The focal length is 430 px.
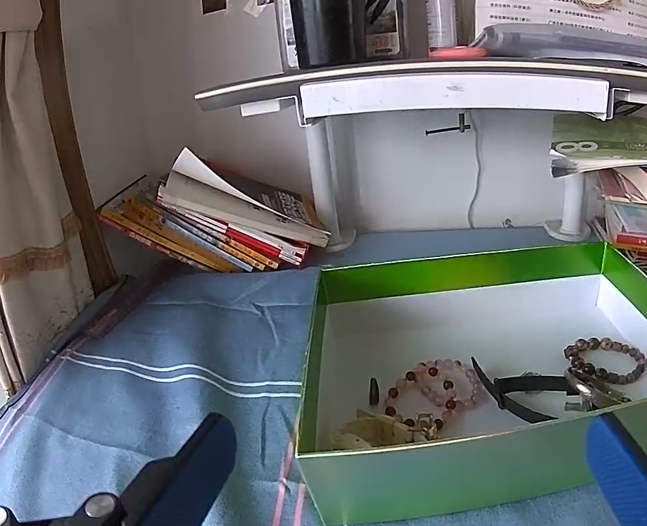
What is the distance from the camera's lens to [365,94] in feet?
1.06

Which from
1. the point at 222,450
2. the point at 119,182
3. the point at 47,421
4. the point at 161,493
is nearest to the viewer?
the point at 161,493

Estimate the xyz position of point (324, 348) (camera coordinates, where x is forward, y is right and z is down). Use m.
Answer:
(0.350, 0.000, 0.070)

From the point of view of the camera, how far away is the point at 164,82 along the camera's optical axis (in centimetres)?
64.0

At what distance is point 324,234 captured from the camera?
1.831 feet

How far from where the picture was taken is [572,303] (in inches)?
14.88

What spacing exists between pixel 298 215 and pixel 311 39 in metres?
0.27

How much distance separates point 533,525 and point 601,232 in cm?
47.0

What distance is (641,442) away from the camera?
0.19 m

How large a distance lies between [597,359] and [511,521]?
0.18m

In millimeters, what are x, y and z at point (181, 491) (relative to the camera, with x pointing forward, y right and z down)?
(82, -33, 48)

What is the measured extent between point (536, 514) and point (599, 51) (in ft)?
1.28

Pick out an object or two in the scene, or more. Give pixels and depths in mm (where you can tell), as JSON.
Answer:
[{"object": "pink bead bracelet", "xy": [434, 387]}, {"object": "green box", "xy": [453, 472], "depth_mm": 202}, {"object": "brown bead bracelet", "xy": [607, 358]}, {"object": "black-strapped watch", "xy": [538, 384], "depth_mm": 286}, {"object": "white desk shelf", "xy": [453, 89], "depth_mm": 304}]

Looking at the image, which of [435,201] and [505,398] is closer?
[505,398]

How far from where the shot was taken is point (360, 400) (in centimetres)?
32.8

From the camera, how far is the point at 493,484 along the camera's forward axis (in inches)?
8.19

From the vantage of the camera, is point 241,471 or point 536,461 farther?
point 241,471

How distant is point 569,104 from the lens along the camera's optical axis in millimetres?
286
